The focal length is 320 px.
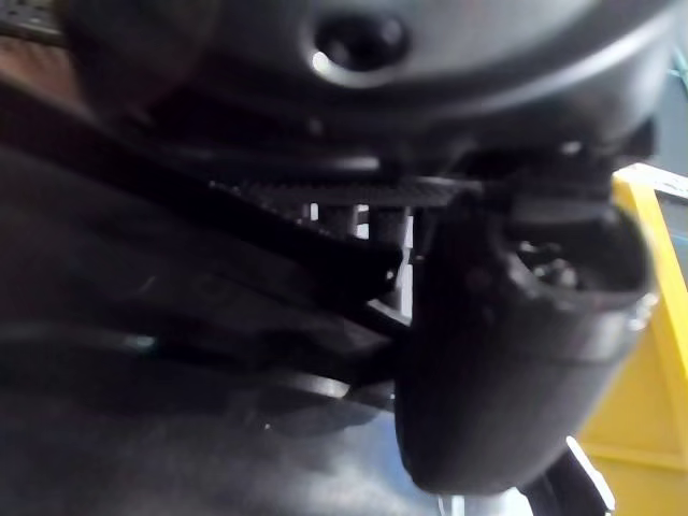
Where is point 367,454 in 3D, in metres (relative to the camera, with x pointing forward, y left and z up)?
(0.083, -0.002, -0.046)

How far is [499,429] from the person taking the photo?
0.174 feet

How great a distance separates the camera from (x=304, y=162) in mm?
50

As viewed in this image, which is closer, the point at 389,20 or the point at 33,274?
the point at 389,20

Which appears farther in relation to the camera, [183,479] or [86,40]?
[183,479]

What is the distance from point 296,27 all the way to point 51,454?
3.57 inches

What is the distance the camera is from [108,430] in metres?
0.069

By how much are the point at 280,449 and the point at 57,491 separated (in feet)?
0.147

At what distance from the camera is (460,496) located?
0.066 metres

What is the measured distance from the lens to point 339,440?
0.268 ft

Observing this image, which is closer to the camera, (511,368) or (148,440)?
(511,368)

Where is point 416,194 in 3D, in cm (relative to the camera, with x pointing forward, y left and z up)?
(5.7, -1.0, 1.5)

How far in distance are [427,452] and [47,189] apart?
86 millimetres

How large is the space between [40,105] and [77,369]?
0.051 meters

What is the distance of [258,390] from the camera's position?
0.252 ft

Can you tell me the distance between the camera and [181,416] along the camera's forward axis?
0.238 ft

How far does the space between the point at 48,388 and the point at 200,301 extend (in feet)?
0.115

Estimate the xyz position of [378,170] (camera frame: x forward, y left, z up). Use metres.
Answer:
(0.051, -0.003, 0.017)

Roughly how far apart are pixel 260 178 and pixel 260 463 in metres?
0.065

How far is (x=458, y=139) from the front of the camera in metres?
0.046

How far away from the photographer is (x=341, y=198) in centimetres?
6.0
